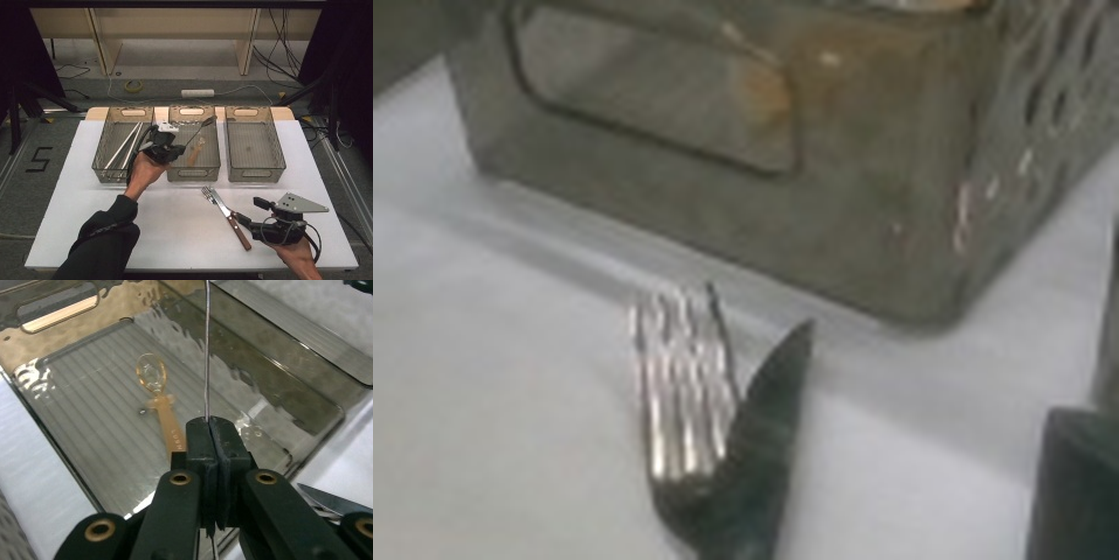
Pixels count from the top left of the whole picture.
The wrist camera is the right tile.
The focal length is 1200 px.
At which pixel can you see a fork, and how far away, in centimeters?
[688, 387], 26.5 centimeters

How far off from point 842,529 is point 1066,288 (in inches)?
3.42

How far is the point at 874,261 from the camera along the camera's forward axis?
0.267 meters

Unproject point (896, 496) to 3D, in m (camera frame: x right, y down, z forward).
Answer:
(0.029, 0.043, 0.238)

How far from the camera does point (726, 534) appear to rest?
222mm

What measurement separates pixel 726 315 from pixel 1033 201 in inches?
2.86

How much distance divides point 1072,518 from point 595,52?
210mm

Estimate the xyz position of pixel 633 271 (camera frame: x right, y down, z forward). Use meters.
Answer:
(-0.029, -0.002, 0.299)

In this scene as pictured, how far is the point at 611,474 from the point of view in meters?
0.246

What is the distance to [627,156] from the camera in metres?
0.297

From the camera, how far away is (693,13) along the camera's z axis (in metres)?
0.255

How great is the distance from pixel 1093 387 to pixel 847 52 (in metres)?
0.083

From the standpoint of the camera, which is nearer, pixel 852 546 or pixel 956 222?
pixel 852 546

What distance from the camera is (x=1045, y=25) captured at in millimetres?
254

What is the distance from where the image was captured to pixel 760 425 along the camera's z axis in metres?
0.244

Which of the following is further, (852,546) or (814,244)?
(814,244)

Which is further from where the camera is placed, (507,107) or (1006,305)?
(507,107)

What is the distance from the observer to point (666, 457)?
0.810 feet
